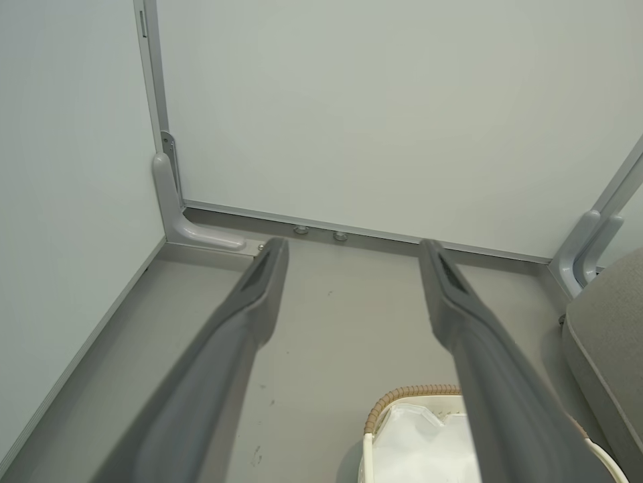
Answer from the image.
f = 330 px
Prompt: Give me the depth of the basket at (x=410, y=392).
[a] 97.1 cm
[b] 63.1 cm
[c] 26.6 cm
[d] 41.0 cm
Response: d

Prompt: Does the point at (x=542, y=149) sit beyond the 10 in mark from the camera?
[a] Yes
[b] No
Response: a

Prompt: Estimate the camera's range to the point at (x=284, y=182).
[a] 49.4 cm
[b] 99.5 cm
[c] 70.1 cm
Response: c

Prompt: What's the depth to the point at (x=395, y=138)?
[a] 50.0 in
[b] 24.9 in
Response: b

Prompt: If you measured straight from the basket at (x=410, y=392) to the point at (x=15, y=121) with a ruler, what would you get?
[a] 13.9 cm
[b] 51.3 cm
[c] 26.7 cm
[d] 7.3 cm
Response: b

